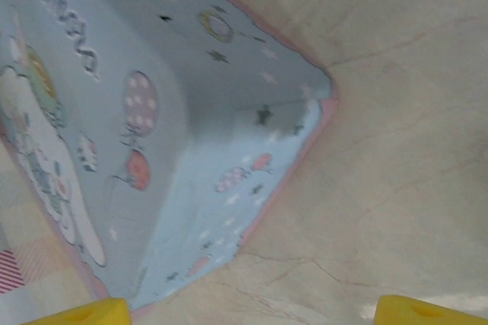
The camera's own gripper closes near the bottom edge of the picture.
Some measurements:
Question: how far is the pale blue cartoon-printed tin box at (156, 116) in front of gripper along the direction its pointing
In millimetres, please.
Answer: 21 millimetres

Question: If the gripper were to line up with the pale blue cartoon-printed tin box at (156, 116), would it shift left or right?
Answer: Left

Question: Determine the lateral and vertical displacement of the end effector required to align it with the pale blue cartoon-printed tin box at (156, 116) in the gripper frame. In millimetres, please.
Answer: Left 25 millimetres; up 49 millimetres

